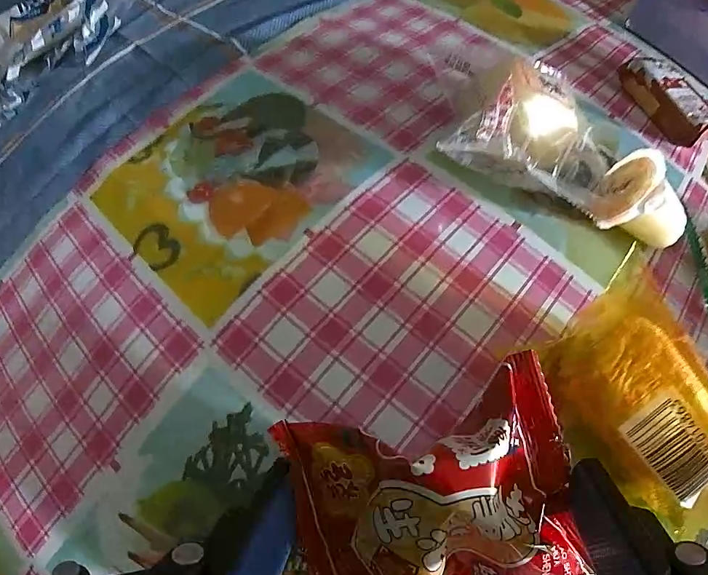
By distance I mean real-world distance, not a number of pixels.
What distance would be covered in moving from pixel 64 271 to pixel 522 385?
0.675 ft

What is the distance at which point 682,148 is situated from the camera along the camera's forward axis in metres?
0.22

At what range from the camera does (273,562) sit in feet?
0.28

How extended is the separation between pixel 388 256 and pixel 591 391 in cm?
9.6

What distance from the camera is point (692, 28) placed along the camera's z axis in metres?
0.24

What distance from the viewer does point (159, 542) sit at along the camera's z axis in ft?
0.44

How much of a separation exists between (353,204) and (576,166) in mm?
99

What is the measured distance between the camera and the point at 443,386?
0.523 ft

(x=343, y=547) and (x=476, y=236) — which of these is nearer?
(x=343, y=547)

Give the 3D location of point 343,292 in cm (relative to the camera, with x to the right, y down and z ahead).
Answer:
(-0.4, 0.2, 17.7)

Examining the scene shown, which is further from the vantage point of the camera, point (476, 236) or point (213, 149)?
point (213, 149)

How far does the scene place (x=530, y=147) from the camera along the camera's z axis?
0.17 metres

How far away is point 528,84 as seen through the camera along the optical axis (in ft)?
0.53

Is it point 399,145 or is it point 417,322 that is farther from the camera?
point 399,145

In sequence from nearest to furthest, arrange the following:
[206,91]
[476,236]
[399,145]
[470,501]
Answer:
[470,501], [476,236], [399,145], [206,91]

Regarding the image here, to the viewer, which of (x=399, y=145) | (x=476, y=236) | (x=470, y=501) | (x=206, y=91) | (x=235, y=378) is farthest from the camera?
(x=206, y=91)

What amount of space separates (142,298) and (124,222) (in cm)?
4.5

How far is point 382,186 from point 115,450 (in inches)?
6.26

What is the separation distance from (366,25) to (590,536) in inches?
11.72

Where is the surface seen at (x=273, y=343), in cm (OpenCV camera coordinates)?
(-3.1, 2.1, 16.8)

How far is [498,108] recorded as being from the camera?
15.7 cm

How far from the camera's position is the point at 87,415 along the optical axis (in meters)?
0.16

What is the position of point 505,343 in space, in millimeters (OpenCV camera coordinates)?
(59, 22, 166)
